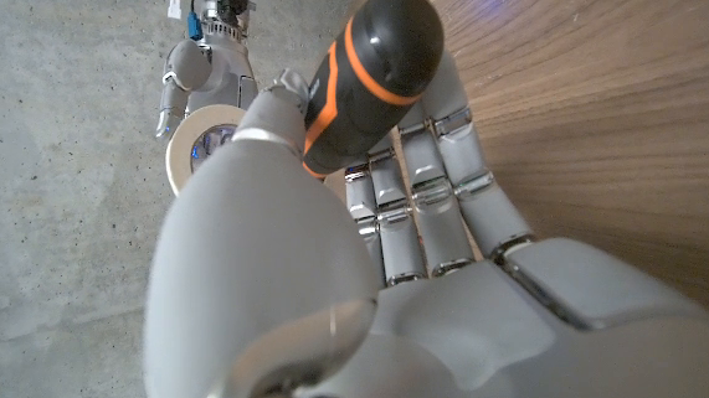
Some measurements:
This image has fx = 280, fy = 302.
Question: What is the true 3D distance from the spot at pixel (70,337) to the spot at pixel (662,186)? (in m) Leave out the unit.
Answer: 1.119

Question: What is the true 3D distance from the spot at pixel (445,213) to the spot at pixel (94,311)? (in m) Leave out the unit.
Answer: 0.988

Question: What is the true 3D distance from the spot at pixel (392,190) to the spot at pixel (632,174)? (in m) Leave out the unit.
Answer: 0.143

Question: Does the camera see the spot at pixel (94,311) at a greater distance than the spot at pixel (524,151)?
Answer: yes

Question: please estimate depth for the spot at pixel (632,174)
(in m) Leave out the unit.
Answer: 0.161

Question: Depth of the spot at pixel (70,337) from the viewer? (in m) Leave out the unit.
Answer: 0.692

Question: What's the range from the camera to the spot at pixel (662,186)? (in m) Leave out the unit.
Answer: 0.150

Question: what is distance of the spot at pixel (445,213) to the camera
(in m) Leave out the unit.
Answer: 0.105

